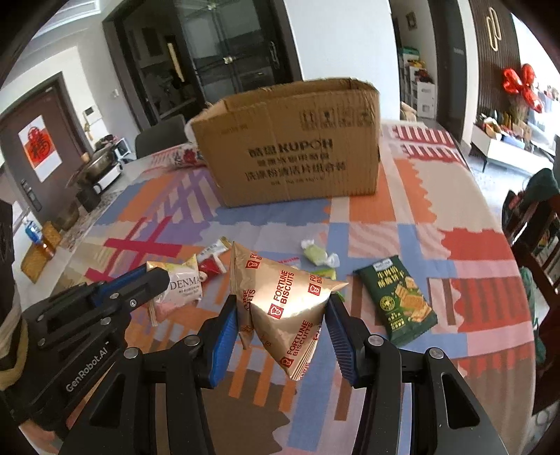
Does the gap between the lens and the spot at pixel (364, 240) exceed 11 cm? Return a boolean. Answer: true
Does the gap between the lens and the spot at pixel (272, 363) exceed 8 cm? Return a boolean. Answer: true
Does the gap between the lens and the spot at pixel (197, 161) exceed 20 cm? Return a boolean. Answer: true
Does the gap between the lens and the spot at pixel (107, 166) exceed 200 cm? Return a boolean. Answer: false
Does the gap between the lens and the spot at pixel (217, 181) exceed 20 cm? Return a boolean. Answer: true
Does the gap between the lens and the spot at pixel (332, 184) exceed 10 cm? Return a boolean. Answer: true
